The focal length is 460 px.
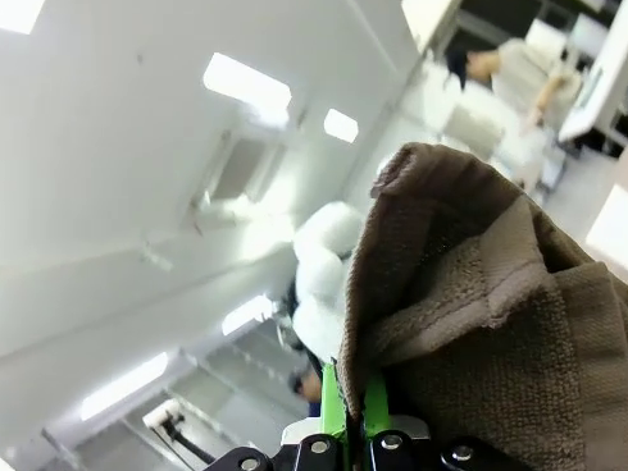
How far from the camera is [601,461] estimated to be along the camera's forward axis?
0.09 metres

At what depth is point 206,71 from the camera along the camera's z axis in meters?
2.33

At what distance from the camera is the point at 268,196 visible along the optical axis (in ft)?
12.29

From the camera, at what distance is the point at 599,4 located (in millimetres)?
3843

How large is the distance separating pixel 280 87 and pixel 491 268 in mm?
3118

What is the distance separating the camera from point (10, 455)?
211.2cm

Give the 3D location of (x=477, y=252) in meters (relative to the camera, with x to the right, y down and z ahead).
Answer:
(0.043, 0.004, 0.118)

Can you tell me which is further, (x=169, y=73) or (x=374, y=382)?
(x=169, y=73)

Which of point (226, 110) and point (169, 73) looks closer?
point (169, 73)

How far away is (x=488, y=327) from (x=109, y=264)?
253.8 cm

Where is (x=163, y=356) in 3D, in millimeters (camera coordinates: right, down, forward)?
(-1155, 915, 3385)

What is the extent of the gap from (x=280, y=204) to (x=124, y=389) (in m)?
1.98

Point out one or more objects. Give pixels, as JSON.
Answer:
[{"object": "brown towel", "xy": [505, 328]}]

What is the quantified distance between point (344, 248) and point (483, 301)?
991mm

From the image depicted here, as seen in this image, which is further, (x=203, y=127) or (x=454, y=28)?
(x=454, y=28)

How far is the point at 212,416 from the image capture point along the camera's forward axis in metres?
3.56

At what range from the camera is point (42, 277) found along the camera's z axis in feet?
6.38

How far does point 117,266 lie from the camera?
2.44 m
